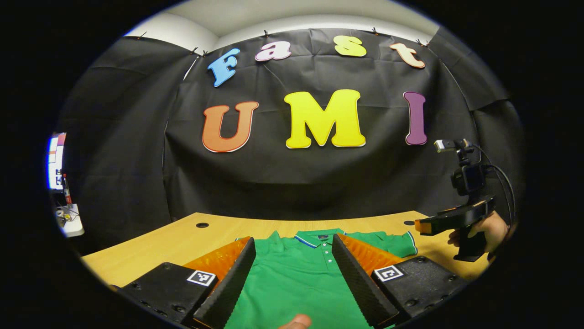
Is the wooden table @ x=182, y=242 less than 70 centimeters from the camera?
yes
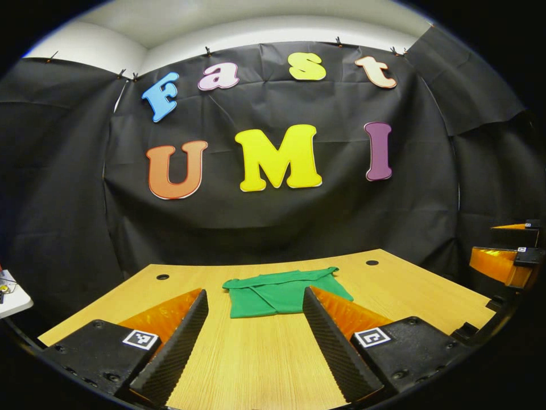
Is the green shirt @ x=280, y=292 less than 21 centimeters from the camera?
no
